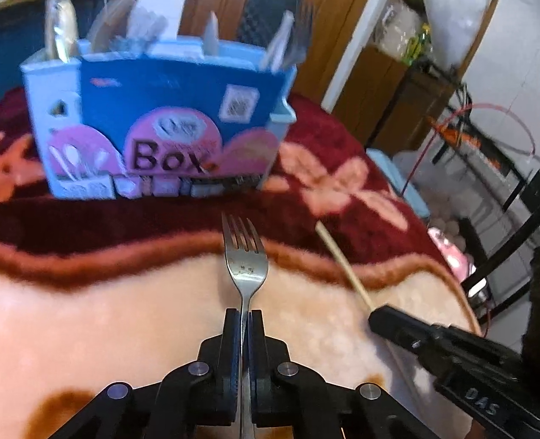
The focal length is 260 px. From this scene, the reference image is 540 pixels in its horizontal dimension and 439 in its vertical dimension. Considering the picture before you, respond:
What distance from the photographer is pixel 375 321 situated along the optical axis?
15.5 centimetres

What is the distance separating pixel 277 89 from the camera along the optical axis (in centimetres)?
15.1

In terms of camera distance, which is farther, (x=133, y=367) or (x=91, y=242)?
(x=91, y=242)

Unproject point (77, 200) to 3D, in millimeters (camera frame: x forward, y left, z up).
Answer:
(154, 139, 18)

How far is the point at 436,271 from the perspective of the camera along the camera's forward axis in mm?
241

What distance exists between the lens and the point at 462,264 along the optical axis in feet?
1.204

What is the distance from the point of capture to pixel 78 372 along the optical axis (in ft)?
0.284

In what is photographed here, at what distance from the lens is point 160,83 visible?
0.393ft

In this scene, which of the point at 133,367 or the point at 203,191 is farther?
the point at 203,191

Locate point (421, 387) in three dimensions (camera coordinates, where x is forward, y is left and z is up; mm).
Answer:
(142, -117, -119)

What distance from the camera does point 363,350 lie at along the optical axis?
0.151 meters

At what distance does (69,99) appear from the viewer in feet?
0.344

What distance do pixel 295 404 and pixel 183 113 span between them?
0.150m

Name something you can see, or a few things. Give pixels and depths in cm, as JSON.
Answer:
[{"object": "light blue utensil box", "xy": [167, 124], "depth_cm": 14.0}, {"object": "steel fork", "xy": [246, 260], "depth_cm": 13.4}, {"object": "thick blanket", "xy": [40, 319], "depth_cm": 9.3}]

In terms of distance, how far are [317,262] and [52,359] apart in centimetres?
18.3

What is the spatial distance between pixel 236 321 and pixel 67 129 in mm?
147

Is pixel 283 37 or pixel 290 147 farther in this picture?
pixel 290 147

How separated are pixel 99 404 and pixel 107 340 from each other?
67 mm
